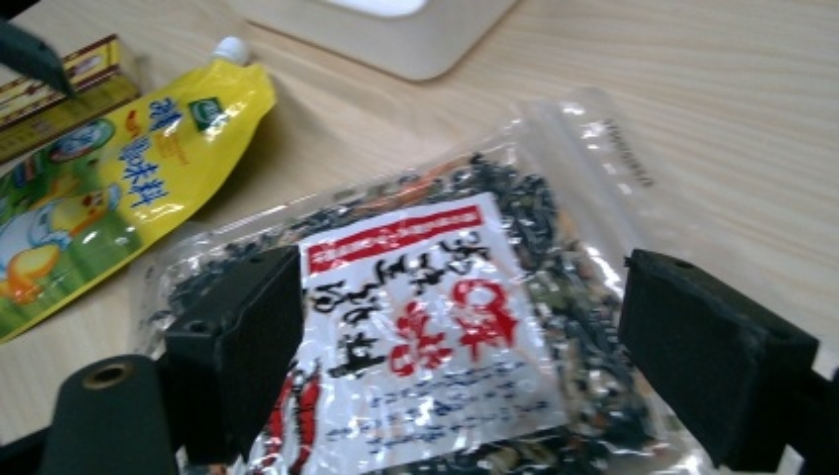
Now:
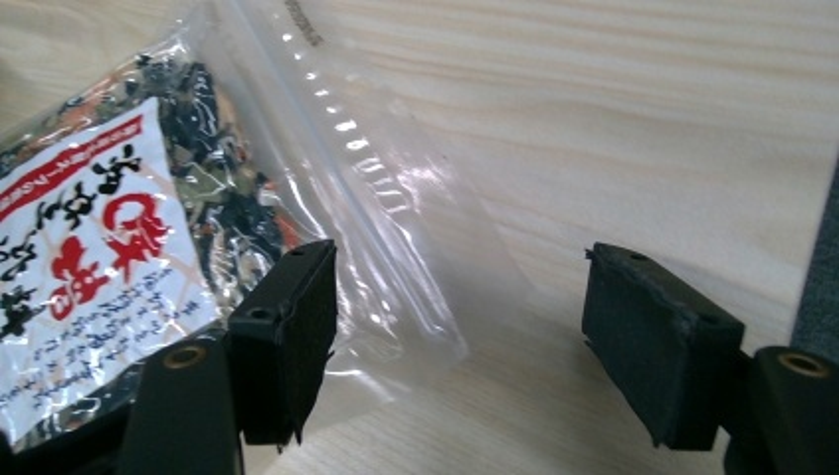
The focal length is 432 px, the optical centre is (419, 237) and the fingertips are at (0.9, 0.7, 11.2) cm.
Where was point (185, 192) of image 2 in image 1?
[532, 293]
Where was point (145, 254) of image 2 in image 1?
[496, 341]
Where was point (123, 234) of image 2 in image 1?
[473, 315]
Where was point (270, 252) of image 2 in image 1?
[622, 375]
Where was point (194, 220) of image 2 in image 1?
[542, 322]
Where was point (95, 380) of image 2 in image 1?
[436, 447]
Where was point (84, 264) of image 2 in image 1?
[429, 331]
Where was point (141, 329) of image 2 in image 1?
[489, 412]
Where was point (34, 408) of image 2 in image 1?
[369, 454]
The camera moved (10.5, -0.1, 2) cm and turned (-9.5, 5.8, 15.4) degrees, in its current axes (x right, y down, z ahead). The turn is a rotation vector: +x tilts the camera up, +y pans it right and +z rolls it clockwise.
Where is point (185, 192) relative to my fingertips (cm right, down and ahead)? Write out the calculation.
Same point in image 1: (532, 293)
Lens distortion: small
Corrected for the turn = (532, 293) rotated by (9.5, -5.8, -15.4) degrees = (488, 196)
Disparity in x = 488 − 185 = 303 px
Pixels from centre = 488 − 419 = 69 px
Depth = (focal length × move right − pixels from centre × move ahead) / disparity = (432 × 10.5 − 69 × 2) / 303 = (4536 − 138) / 303 = 4398 / 303 = 14.5 cm
Right of the camera = (x − centre x) × depth / focal length = (185 − 419) × 14.5 / 432 = -7.9 cm
Down from the camera = (y − centre y) × depth / focal length = (192 − 237) × 14.5 / 432 = -1.5 cm
Offset = (right, down, depth) − fingertips = (-7.9, -1.5, 14.5) − (0.9, 0.7, 11.2) = (-8.8, -2.2, 3.3) cm
Between the fingers? no
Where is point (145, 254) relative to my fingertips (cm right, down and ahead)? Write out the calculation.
Same point in image 1: (496, 341)
Lens distortion: small
Corrected for the turn = (496, 341) rotated by (9.5, -5.8, -15.4) degrees = (465, 250)
Disparity in x = 465 − 145 = 320 px
Pixels from centre = 465 − 419 = 46 px
Depth = (focal length × move right − pixels from centre × move ahead) / disparity = (432 × 10.5 − 46 × 2) / 320 = (4536 − 92) / 320 = 4444 / 320 = 13.9 cm
Right of the camera = (x − centre x) × depth / focal length = (145 − 419) × 13.9 / 432 = -8.8 cm
Down from the camera = (y − centre y) × depth / focal length = (254 − 237) × 13.9 / 432 = 0.5 cm
Offset = (right, down, depth) − fingertips = (-8.8, 0.5, 13.9) − (0.9, 0.7, 11.2) = (-9.7, -0.2, 2.7) cm
Between the fingers? no
